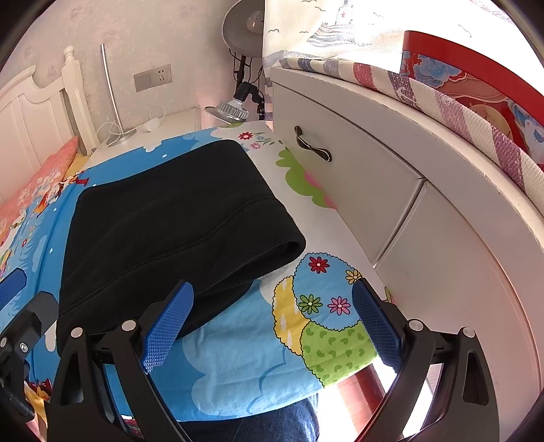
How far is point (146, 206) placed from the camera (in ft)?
0.72

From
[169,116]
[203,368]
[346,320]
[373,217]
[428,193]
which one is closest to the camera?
[428,193]

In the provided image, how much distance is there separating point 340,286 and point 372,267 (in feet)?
0.18

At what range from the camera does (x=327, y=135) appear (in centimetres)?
27.3

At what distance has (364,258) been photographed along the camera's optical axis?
250mm

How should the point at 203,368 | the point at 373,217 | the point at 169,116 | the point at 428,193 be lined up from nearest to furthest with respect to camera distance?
the point at 428,193 → the point at 203,368 → the point at 373,217 → the point at 169,116

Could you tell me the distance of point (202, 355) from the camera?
171mm

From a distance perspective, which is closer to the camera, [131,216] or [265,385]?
[265,385]

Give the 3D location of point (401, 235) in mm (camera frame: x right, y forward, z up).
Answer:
(130, 185, -9)

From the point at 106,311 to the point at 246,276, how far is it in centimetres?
13.9

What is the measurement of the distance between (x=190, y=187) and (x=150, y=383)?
0.22m

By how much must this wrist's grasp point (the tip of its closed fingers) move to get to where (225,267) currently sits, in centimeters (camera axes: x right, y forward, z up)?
(-3.9, 2.8, 0.5)

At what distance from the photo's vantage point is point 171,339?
79mm

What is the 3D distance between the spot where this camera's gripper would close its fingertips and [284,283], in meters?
0.10

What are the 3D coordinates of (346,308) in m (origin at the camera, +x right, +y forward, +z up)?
(0.080, 0.207, -0.089)

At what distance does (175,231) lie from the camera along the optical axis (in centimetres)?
18.9

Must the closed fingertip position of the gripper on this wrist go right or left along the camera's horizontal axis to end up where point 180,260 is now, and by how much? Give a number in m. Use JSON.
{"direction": "left", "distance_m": 0.081}

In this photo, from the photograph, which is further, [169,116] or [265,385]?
[169,116]

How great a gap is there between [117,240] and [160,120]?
2.447 feet

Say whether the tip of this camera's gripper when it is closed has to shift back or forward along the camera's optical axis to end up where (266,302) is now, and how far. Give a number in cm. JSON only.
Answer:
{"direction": "forward", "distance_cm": 8.5}

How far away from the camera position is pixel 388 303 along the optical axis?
0.08 metres

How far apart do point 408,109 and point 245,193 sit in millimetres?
190

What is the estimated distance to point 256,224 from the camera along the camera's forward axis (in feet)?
0.57

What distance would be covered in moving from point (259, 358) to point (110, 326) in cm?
14.3

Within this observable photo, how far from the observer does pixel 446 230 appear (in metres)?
0.13

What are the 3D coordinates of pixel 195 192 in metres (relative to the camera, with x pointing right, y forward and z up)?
(-0.089, 0.225, 0.038)
